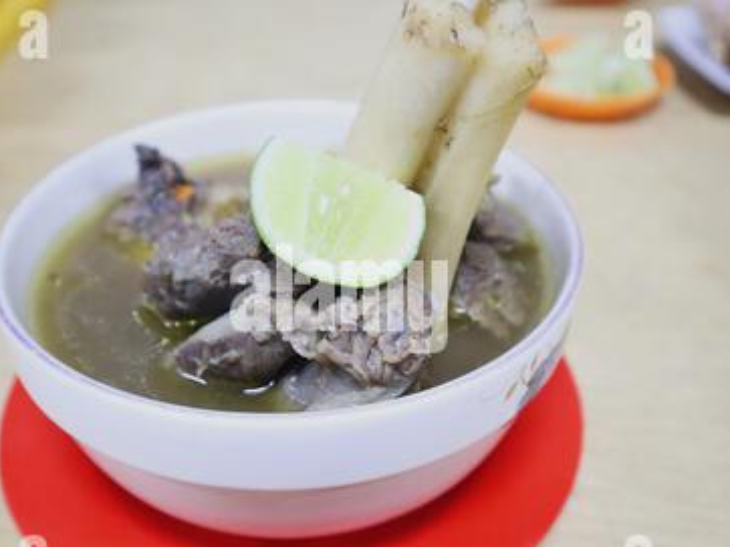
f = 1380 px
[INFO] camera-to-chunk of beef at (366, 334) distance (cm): 38
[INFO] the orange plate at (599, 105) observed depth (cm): 67
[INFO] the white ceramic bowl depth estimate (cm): 36
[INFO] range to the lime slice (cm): 39
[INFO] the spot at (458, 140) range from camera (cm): 40
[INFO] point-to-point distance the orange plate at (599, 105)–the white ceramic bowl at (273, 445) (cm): 37
